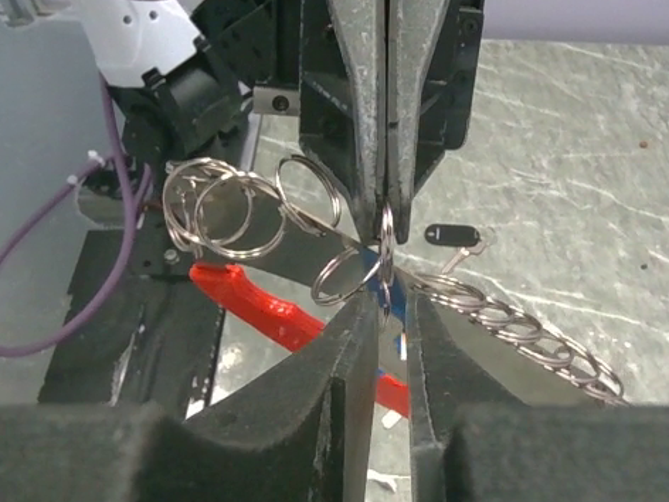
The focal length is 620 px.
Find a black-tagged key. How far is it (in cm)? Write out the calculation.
Location: (441, 234)
Endpoints: (424, 236), (479, 236)
Size in the image = 479 - 424 = 55 px
Physical size: about 5.0 cm
Depth = focal length * physical size / size in the image = 620 * 5.0 / 55 = 56.4 cm
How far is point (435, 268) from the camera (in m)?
0.53
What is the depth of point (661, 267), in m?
0.54
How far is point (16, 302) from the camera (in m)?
0.48
